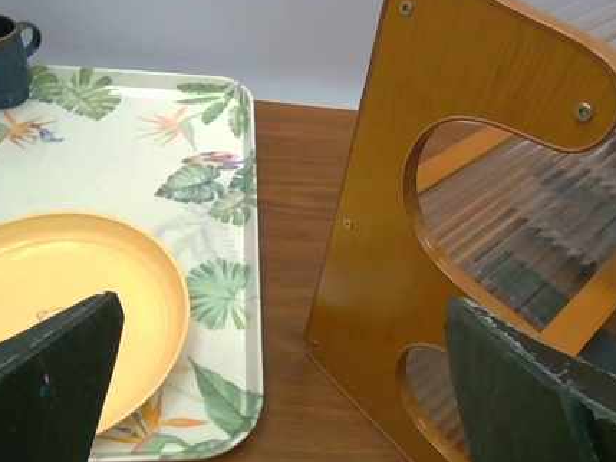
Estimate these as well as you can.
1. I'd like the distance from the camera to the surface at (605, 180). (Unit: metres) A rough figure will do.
0.49 m
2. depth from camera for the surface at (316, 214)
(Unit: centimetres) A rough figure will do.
55 cm
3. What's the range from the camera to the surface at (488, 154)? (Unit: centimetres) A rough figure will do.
40 cm
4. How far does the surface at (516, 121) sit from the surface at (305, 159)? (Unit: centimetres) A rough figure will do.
40 cm
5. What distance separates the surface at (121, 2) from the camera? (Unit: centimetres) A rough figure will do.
62 cm
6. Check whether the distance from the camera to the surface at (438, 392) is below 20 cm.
no
